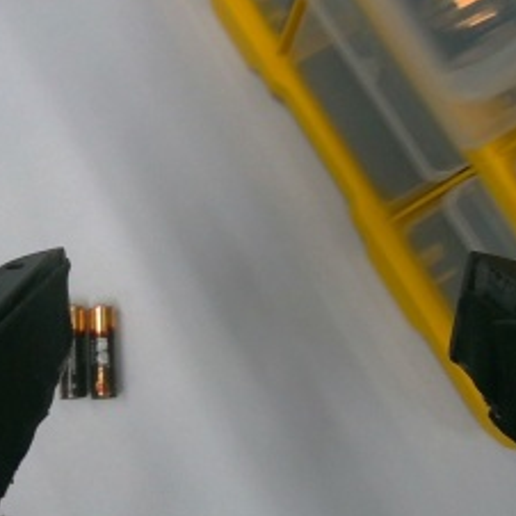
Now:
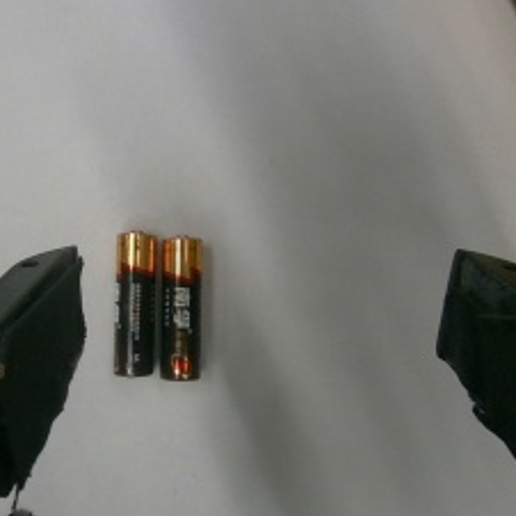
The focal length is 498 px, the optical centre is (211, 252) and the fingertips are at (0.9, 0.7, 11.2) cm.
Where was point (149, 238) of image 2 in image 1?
[79, 308]
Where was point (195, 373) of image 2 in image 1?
[113, 394]
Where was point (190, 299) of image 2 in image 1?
[107, 345]
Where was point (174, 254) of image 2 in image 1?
[96, 317]
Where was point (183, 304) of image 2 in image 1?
[103, 349]
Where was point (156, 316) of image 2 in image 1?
[85, 358]
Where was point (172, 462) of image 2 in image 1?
[103, 457]
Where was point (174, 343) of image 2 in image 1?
[98, 375]
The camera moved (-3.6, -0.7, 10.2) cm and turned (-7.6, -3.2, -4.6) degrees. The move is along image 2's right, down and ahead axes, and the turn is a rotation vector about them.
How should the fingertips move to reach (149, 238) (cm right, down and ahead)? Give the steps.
Same point in image 1: (79, 308)
Lens distortion: small
Corrected for the turn = (79, 308) rotated by (7.6, 3.2, 4.6) degrees = (108, 232)
Parallax in x = 108 - 149 = -41 px
Pixels from centre = 108 - 211 = -103 px
Depth = (focal length · move right - pixels from centre · move ahead) / parallax = (498 · (-3.6) - (-103) · 10.2) / (-41) = (-1792.8 - (-1050.6)) / (-41) = -742.2 / (-41) = 18.1 cm
Right of the camera = (x - centre x) · depth / focal length = (149 - 211) · 18.1 / 498 = -2.3 cm
Down from the camera = (y - centre y) · depth / focal length = (238 - 252) · 18.1 / 498 = -0.5 cm
From the fingertips = (right, down, depth) - fingertips = (-2.3, -0.5, 18.1) - (0.9, 0.7, 11.2) = (-3.2, -1.2, 6.9) cm
Between the fingers? no
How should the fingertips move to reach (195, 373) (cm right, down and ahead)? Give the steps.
Same point in image 1: (113, 394)
Lens distortion: small
Corrected for the turn = (113, 394) rotated by (7.6, 3.2, 4.6) degrees = (136, 317)
Parallax in x = 136 - 195 = -59 px
Pixels from centre = 136 - 211 = -75 px
Depth = (focal length · move right - pixels from centre · move ahead) / parallax = (498 · (-3.6) - (-75) · 10.2) / (-59) = (-1792.8 - (-765)) / (-59) = -1027.8 / (-59) = 17.4 cm
Right of the camera = (x - centre x) · depth / focal length = (195 - 211) · 17.4 / 498 = -0.6 cm
Down from the camera = (y - centre y) · depth / focal length = (373 - 252) · 17.4 / 498 = 4.2 cm
From the fingertips = (right, down, depth) - fingertips = (-0.6, 4.2, 17.4) - (0.9, 0.7, 11.2) = (-1.5, 3.5, 6.2) cm
Between the fingers? no
